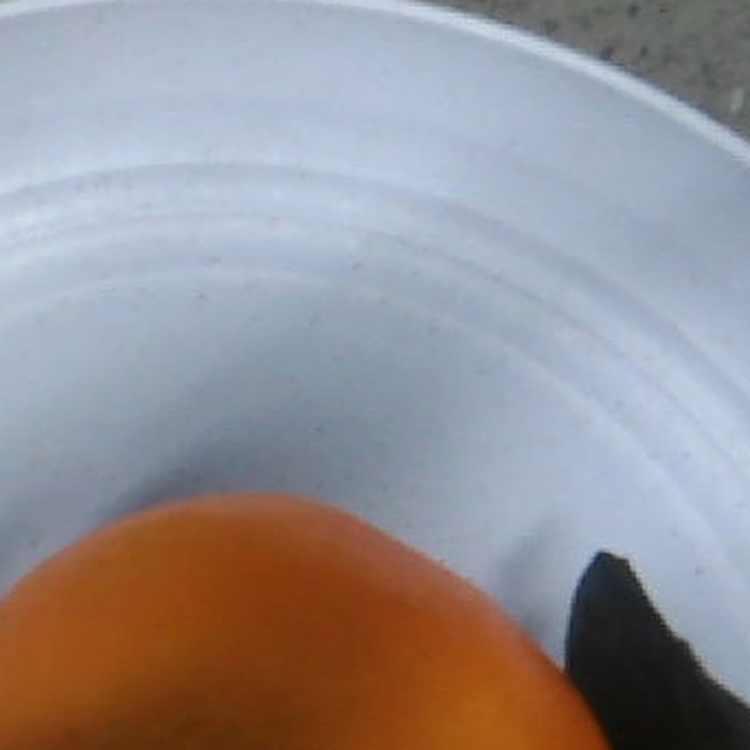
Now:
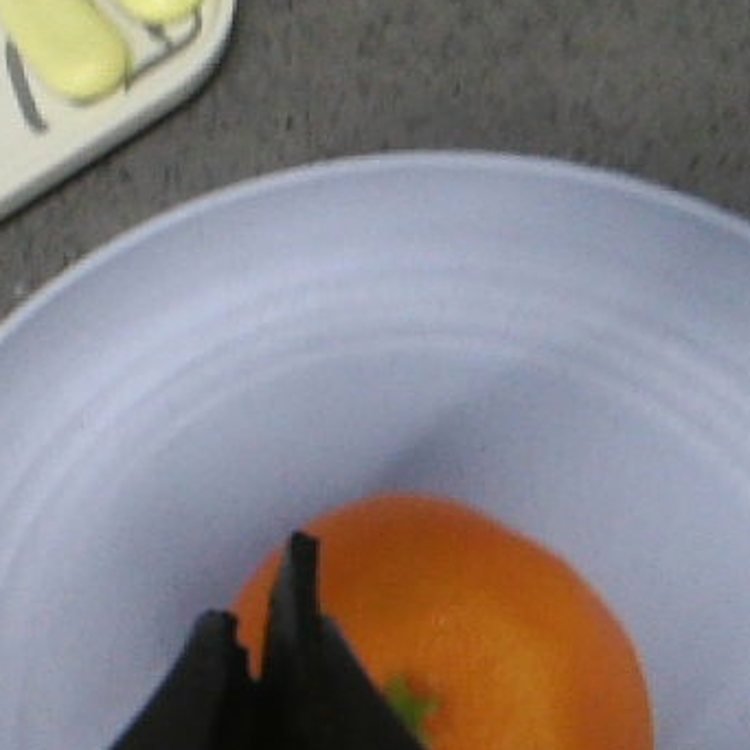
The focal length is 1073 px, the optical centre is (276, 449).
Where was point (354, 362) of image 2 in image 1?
[148, 295]
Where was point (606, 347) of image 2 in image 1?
[492, 288]
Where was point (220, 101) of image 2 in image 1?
out of view
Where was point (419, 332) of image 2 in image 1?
[241, 256]
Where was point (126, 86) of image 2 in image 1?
out of view
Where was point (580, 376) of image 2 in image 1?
[455, 326]
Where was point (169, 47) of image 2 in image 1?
out of view
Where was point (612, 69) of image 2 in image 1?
out of view
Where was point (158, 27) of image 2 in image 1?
out of view
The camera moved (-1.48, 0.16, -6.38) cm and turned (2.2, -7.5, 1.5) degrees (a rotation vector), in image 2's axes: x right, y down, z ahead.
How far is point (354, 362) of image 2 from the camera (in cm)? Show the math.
Match in image 1: (148, 295)
Lens distortion: small
With the camera's turn undone = (148, 295) rotated by (-2.2, 7.5, -1.5) degrees = (286, 339)
Shift in x = 286 - 354 = -68 px
Pixels from centre = 286 - 276 = 10 px
Depth = (focal length * move right - pixels from centre * move ahead) / shift = (1073 * (-1.48) - 10 * (-6.38)) / (-68) = (-1588.04 - (-63.8)) / (-68) = -1524.24 / (-68) = 22.4 cm
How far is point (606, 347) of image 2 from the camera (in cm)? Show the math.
Match in image 1: (492, 288)
Lens distortion: small
With the camera's turn undone = (492, 288) rotated by (-2.2, 7.5, -1.5) degrees = (637, 317)
Shift in x = 637 - 606 = 31 px
Pixels from centre = 637 - 276 = 361 px
Depth = (focal length * move right - pixels from centre * move ahead) / shift = (1073 * (-1.48) - 361 * (-6.38)) / 31 = (-1588.04 - (-2303.18)) / 31 = 715.14 / 31 = 23.1 cm
